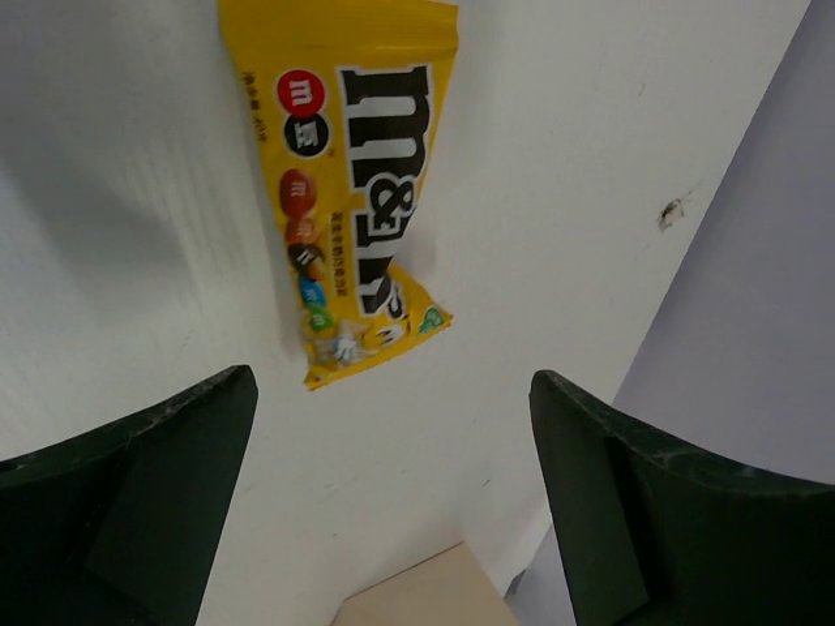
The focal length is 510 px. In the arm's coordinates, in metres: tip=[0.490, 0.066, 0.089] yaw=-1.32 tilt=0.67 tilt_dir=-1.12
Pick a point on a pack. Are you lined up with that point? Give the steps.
Pack: pixel (346, 183)
Spot straight below the gripper: (324, 307)
Gap right in the image ~ 0.014 m
Gap up in the image ~ 0.041 m
Image right, in the arm's axes = (cos(yaw), sin(yaw)) = (cos(-1.32), sin(-1.32)) = (0.248, -0.969)
Image up, in the arm's axes = (-sin(yaw), cos(yaw)) = (0.969, 0.248)
Move = gap right * image right + gap up * image up = 0.014 * (0.248, -0.969) + 0.041 * (0.969, 0.248) = (0.043, -0.003) m
Target = tip + move = (0.490, 0.066) + (0.043, -0.003) = (0.533, 0.063) m
Length of the move = sqrt(0.043**2 + (-0.003)**2) = 0.043 m
Lined up (within 0.02 m)? 0.043 >= 0.02, so no
